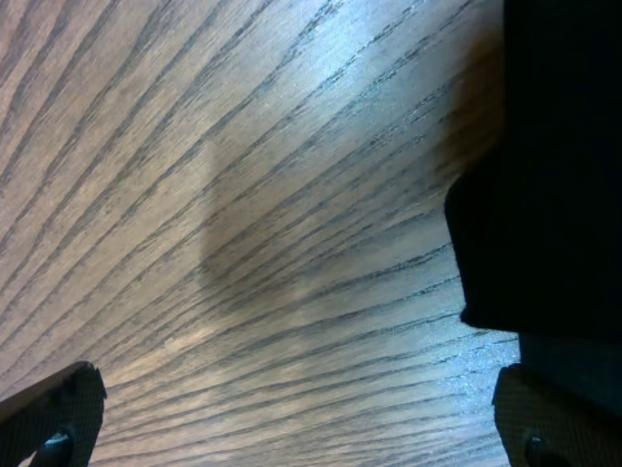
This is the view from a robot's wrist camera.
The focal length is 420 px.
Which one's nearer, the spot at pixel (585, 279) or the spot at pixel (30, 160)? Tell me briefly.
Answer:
The spot at pixel (585, 279), by the look of it.
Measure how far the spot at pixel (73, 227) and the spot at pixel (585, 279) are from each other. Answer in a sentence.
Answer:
That's roughly 15 cm.
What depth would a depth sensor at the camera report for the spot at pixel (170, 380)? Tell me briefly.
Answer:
Close to 16 cm.
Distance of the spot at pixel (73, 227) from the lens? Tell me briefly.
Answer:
Roughly 14 cm.
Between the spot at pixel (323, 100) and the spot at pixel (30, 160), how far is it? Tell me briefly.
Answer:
About 10 cm apart.
